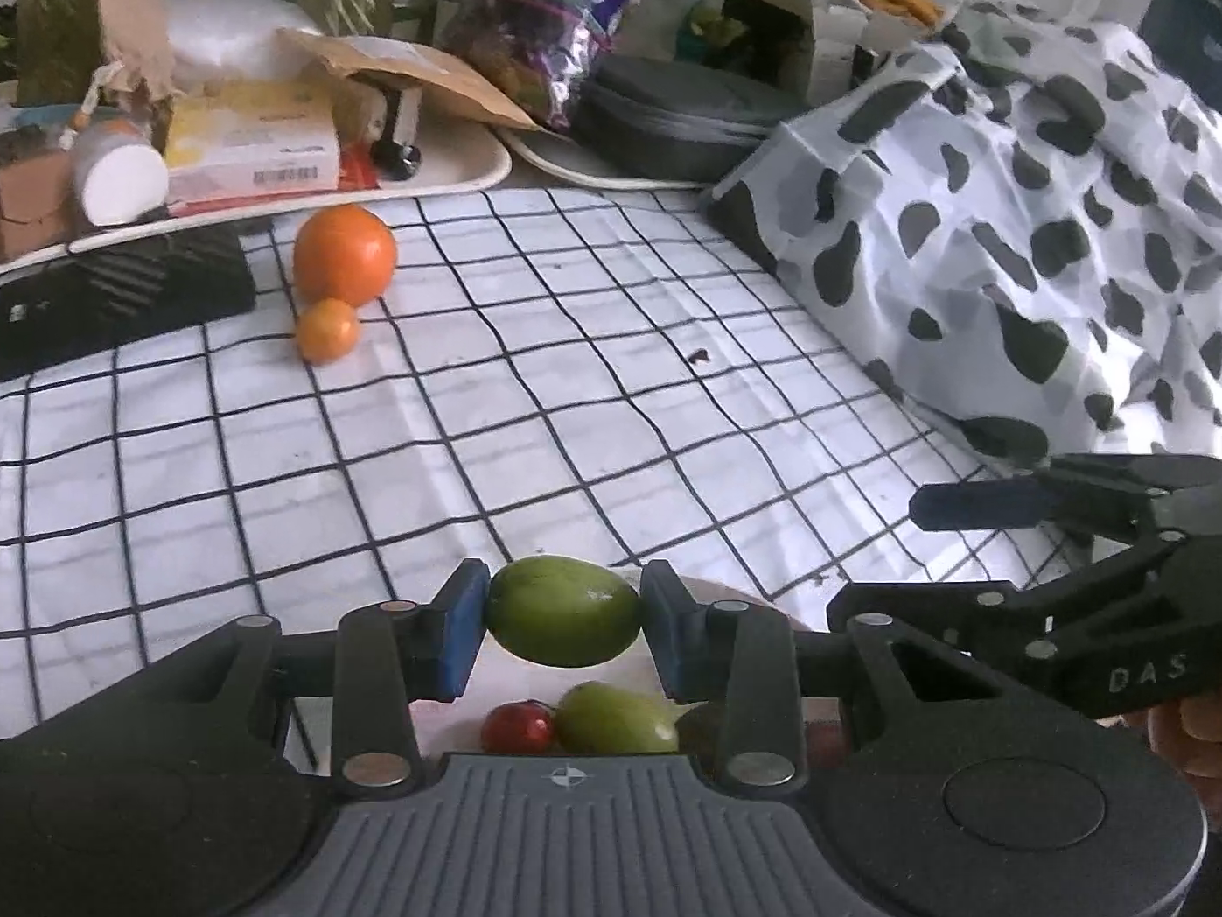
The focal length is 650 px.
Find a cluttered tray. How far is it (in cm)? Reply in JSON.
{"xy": [466, 157], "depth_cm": 42.5}
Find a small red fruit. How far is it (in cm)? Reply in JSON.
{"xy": [520, 726], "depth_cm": 17.5}
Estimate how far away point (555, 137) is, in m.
0.461
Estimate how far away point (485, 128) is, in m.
0.450
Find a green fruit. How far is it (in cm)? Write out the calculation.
Location: (554, 608)
Opposite edges: (552, 665), (575, 560)
Size in pixels = sqrt((575 - 552)^2 + (665 - 560)^2) = 107 px
Actual size ≈ 2.4 cm
Depth = focal length * actual size / size in pixels = 650 * 2.4 / 107 = 14.6 cm
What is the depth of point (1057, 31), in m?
0.470
